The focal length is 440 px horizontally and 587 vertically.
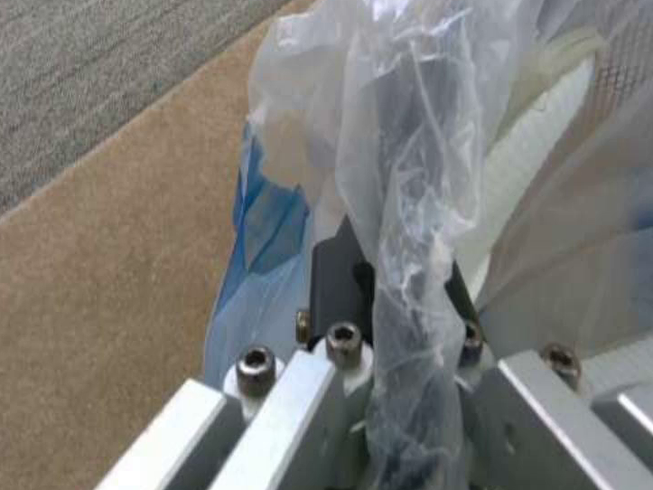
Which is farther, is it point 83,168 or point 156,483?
point 83,168

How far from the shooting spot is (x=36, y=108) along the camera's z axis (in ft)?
1.673

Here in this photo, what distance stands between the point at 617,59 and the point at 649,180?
4.6cm

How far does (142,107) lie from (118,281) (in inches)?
7.17

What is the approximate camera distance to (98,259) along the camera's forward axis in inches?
17.78

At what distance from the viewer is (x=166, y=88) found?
56.1 centimetres

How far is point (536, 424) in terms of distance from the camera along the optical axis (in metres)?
0.077

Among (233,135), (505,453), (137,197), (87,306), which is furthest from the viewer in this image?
(233,135)

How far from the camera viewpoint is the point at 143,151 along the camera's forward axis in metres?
0.515

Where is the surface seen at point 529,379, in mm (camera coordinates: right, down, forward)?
(39, 19, 83)

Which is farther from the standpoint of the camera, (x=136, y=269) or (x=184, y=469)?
(x=136, y=269)

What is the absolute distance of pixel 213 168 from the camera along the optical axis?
1.724 ft

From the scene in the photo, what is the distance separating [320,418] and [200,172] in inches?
18.45

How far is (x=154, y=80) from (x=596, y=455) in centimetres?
58.9

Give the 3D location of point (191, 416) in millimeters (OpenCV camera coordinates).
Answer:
(-24, 23, 80)

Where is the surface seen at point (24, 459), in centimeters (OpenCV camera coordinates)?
(-25.1, 13.4, 36.9)

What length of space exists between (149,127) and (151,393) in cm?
24.6

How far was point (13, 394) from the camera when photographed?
1.266ft

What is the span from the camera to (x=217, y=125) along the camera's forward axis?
55.2 cm

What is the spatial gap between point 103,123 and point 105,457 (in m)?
0.290

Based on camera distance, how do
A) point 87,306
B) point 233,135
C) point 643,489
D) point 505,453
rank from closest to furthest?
point 643,489 < point 505,453 < point 87,306 < point 233,135

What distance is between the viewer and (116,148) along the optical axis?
1.669 feet

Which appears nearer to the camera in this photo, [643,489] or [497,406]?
[643,489]
